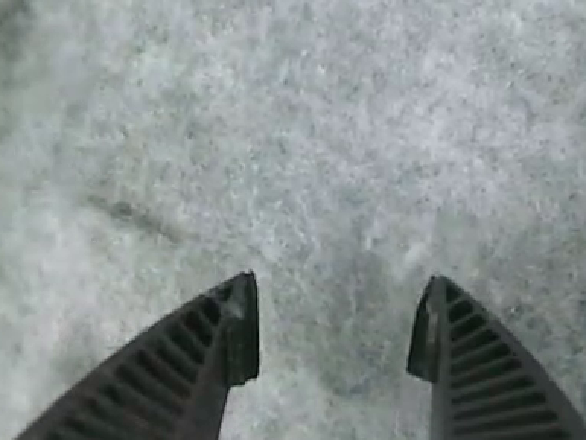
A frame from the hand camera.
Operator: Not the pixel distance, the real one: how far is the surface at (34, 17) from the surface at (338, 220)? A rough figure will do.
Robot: 4 inches
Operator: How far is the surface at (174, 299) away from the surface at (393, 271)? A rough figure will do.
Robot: 2 inches
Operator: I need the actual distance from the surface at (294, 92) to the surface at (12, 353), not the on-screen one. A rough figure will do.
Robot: 3 inches
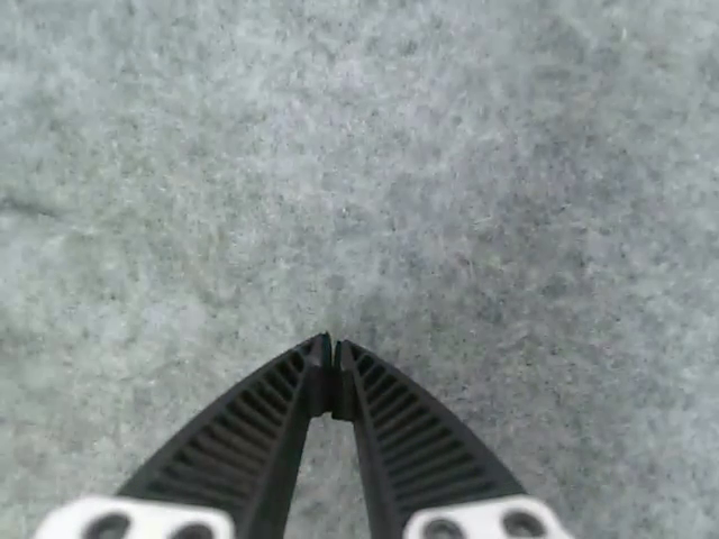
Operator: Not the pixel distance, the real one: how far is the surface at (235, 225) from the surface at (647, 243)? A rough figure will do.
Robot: 4 inches
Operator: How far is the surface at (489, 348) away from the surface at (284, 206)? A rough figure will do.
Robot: 3 inches
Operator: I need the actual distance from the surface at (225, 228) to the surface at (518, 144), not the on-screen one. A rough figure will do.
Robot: 3 inches
